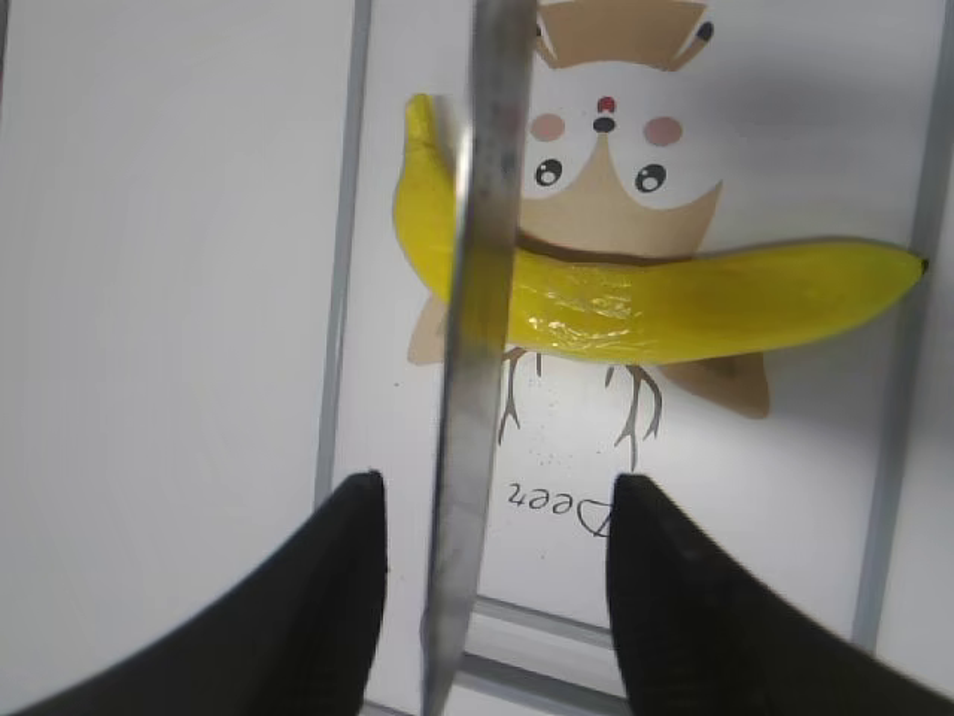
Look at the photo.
Operator: Q: in the gripper frame, how should the end effector translate to align with the banana?
(A) 9.0 cm right; 0.3 cm up
(B) 9.0 cm left; 0.3 cm up
Robot: (A)
Operator: how far ahead along the gripper direction is the banana
(A) 6.1 cm
(B) 1.7 cm
(C) 11.4 cm
(D) 3.2 cm
Robot: (C)
